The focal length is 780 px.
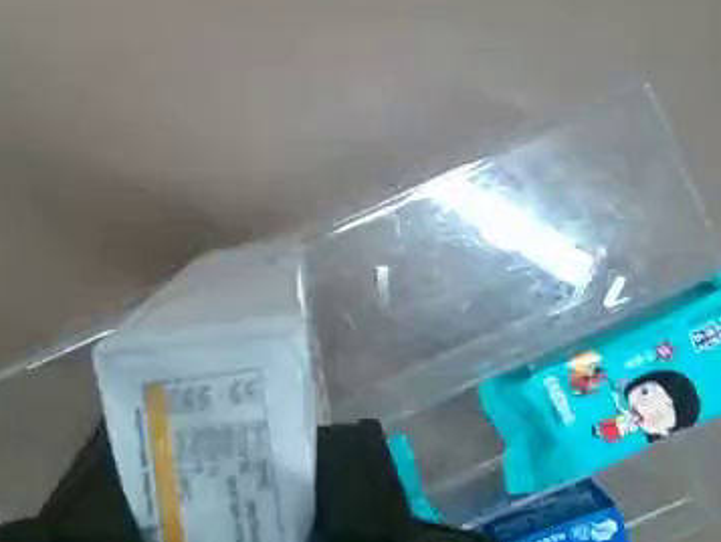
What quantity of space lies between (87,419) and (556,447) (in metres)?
0.257

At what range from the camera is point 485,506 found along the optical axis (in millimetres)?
397

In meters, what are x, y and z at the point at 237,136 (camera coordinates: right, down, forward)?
(-0.068, -0.074, 0.424)

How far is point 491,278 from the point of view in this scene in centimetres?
29.5

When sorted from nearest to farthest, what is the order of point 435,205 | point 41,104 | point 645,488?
point 435,205 < point 41,104 < point 645,488

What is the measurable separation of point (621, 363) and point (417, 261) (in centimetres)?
9.8

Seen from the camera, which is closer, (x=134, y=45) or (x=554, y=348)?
(x=554, y=348)

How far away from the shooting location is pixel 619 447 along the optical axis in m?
0.330

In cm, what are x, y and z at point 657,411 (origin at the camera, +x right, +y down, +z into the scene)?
(11.8, 5.6, 32.9)

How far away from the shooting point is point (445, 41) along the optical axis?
1.402ft

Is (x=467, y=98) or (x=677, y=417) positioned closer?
(x=677, y=417)

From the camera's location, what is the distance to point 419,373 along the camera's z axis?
0.299 metres

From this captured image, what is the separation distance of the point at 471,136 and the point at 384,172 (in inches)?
2.05

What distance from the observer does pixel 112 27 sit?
0.410 meters

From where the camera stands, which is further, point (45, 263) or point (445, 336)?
point (45, 263)

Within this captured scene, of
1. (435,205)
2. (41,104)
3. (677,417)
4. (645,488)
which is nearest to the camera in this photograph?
(435,205)

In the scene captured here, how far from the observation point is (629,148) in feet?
0.952

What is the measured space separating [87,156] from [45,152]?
0.024 meters

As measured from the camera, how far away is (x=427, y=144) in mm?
434

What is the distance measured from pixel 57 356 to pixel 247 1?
22.5 centimetres

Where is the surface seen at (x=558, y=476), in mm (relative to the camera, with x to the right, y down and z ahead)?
(80, 83, 334)

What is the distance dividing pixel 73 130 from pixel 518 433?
27.7 cm

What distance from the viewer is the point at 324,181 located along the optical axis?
43.1 cm
